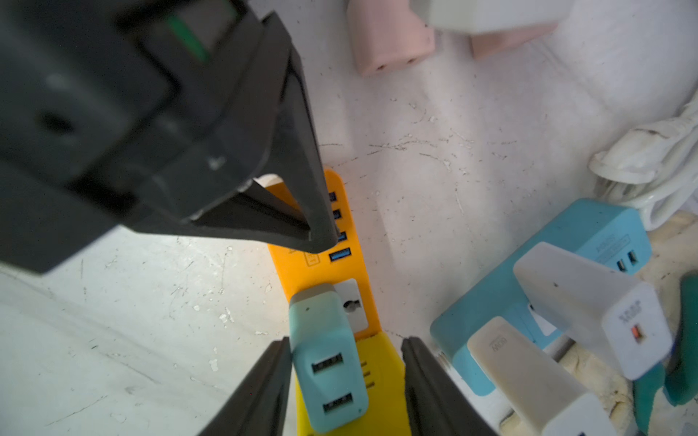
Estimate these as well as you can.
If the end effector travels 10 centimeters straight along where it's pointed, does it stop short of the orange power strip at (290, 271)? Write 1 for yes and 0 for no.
0

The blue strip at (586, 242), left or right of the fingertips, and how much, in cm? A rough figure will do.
16 centimeters to the right

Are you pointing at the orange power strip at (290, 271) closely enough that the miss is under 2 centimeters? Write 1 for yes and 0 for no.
0

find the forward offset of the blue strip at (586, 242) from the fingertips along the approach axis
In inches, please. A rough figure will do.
3 inches

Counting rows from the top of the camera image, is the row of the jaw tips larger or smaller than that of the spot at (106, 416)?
smaller

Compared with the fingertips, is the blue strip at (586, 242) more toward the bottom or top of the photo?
top

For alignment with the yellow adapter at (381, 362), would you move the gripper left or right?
right

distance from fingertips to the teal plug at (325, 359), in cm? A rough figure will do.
1 centimeter

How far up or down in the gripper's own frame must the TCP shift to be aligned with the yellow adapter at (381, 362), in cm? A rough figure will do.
4 centimeters down

